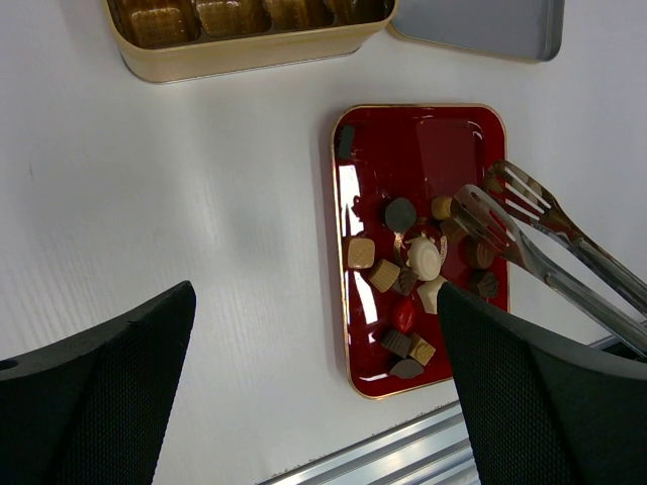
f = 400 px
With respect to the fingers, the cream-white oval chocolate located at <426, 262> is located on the right.
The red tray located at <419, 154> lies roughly 0.23 m from the fingertips.
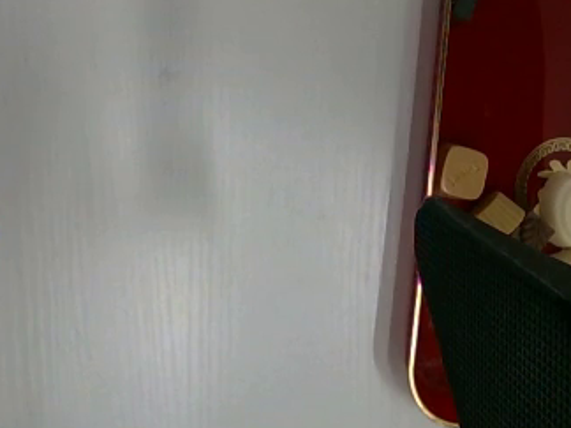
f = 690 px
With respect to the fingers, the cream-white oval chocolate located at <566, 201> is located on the right.
